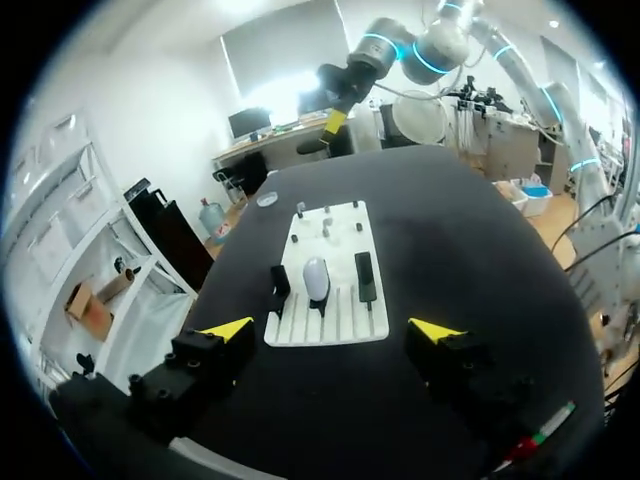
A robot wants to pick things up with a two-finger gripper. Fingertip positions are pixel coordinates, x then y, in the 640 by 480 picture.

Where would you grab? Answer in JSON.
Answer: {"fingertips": [[302, 287], [335, 284]]}

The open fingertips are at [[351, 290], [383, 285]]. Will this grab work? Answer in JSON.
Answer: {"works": true}

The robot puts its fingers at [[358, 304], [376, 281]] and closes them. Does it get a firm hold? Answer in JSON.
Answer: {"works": false, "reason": "too_narrow"}

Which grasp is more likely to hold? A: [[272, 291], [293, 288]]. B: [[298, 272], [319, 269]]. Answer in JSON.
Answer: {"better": "A", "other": "misses"}

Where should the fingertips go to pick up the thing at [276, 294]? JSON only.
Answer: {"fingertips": [[266, 296], [300, 287]]}

